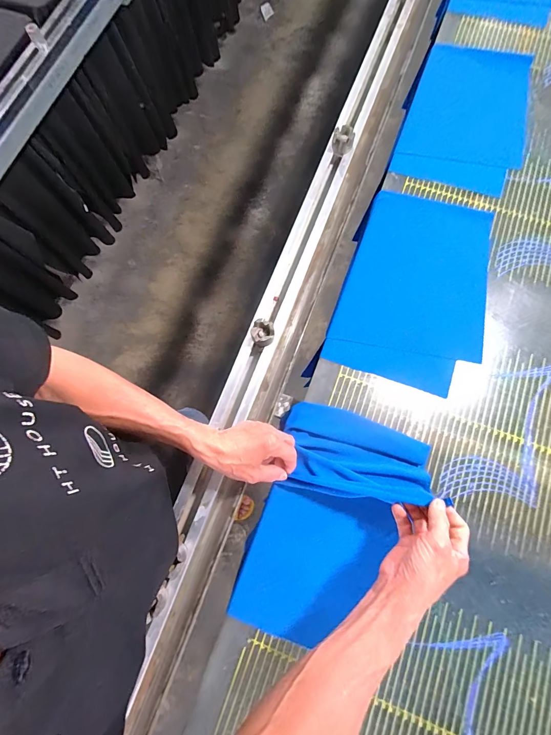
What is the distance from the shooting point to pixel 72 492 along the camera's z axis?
0.225 metres

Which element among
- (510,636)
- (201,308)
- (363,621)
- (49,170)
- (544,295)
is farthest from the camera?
(201,308)

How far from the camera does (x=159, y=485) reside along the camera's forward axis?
1.224ft

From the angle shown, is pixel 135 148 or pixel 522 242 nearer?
pixel 522 242

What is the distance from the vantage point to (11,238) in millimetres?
874

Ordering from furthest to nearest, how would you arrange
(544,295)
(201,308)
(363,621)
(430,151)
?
(201,308) → (430,151) → (544,295) → (363,621)

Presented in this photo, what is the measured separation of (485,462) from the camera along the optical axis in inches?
19.47

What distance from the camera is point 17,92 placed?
69.8 centimetres

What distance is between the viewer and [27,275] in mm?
939

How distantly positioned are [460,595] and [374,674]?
0.223m

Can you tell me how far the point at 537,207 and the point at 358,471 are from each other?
565mm

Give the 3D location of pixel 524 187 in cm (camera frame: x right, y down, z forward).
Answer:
(45.0, -32.4, 59.8)

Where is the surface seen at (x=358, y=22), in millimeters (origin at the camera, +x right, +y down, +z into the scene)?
(405, -1675, 1609)

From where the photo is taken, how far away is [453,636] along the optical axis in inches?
17.42

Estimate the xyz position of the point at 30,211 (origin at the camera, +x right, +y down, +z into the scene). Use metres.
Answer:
(-0.668, -0.424, 0.903)

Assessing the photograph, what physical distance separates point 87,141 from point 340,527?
1.254 m

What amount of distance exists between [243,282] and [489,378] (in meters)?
1.074

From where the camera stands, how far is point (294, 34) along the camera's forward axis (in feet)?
5.233

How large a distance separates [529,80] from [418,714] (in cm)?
108.1

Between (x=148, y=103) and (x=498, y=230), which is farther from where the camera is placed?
(x=148, y=103)

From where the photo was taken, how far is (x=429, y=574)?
1.116 feet

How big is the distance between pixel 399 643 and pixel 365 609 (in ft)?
0.135

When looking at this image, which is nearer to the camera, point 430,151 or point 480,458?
point 480,458
